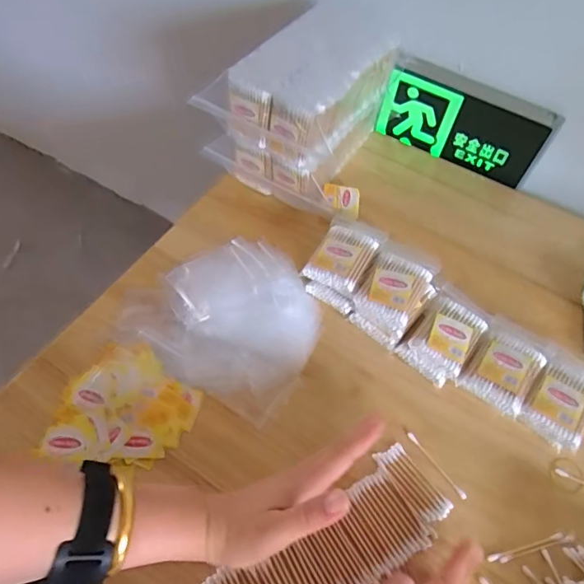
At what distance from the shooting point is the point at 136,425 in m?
0.453

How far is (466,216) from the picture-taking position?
647 mm

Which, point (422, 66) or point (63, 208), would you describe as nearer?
point (422, 66)

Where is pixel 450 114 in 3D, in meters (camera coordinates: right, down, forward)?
(0.203, -0.229, 0.628)

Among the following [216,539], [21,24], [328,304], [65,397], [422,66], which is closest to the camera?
[216,539]

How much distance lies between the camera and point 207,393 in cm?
47.6

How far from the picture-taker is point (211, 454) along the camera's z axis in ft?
1.467

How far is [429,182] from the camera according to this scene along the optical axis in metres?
0.680

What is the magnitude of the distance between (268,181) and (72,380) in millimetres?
311

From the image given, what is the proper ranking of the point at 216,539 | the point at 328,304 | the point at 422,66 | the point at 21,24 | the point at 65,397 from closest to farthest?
the point at 216,539, the point at 65,397, the point at 328,304, the point at 422,66, the point at 21,24

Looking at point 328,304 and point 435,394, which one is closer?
point 435,394

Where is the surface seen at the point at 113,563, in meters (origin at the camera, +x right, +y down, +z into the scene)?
(-0.120, 0.182, 0.327)

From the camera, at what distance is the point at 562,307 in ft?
1.822

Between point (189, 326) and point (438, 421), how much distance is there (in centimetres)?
26.8

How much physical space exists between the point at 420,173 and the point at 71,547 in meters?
0.594

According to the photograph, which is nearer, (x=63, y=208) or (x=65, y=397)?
(x=65, y=397)

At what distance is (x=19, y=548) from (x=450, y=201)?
0.597 metres

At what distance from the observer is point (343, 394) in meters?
0.487

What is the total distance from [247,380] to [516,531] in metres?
0.272

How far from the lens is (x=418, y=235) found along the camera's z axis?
2.075ft

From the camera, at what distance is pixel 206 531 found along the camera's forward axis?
1.141ft

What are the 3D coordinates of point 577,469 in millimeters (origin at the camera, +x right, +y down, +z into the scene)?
(266, 165, 454)

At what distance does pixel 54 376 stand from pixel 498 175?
1.927 feet
